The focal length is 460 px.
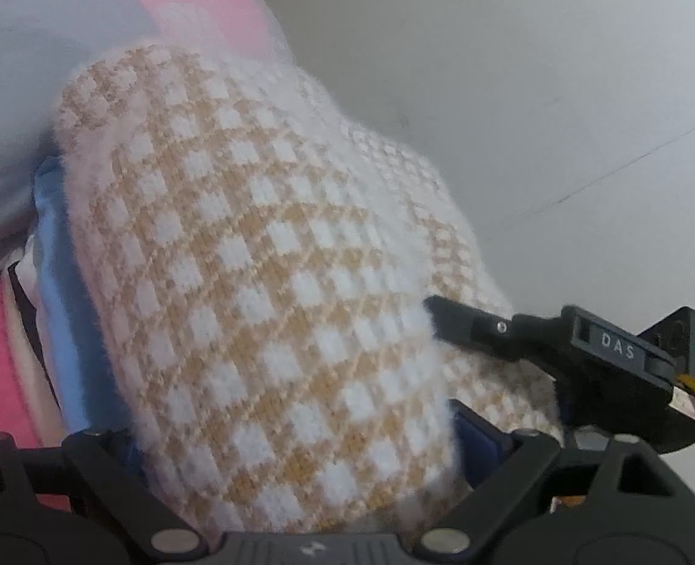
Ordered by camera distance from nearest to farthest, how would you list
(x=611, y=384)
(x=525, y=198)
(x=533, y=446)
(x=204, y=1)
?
(x=533, y=446), (x=611, y=384), (x=204, y=1), (x=525, y=198)

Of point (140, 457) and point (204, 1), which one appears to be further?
point (204, 1)

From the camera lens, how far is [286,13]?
1264mm

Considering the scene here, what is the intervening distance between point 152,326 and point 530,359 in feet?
0.434

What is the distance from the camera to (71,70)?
15.1 centimetres

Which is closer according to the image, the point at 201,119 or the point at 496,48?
the point at 201,119

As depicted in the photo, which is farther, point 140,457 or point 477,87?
point 477,87

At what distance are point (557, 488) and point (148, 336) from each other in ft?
0.333

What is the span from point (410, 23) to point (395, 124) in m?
0.281

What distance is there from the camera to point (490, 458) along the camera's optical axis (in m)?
0.109

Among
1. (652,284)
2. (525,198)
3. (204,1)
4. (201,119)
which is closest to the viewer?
(201,119)

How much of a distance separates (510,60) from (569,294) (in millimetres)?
528

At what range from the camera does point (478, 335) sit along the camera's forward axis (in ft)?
0.536

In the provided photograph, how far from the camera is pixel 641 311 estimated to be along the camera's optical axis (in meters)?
0.791

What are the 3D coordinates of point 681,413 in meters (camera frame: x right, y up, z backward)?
(0.140, -0.052, -0.149)

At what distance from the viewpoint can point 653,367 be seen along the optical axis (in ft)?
0.500

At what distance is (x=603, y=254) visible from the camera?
0.832 m

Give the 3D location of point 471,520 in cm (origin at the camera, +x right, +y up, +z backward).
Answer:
(2.1, -3.8, -6.6)

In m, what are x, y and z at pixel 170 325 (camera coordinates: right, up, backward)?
(-0.042, -0.010, -0.105)

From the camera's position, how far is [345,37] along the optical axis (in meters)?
1.150

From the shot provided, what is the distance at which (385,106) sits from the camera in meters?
1.094

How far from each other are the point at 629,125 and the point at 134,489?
3.301 ft

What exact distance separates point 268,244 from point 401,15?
3.840 ft
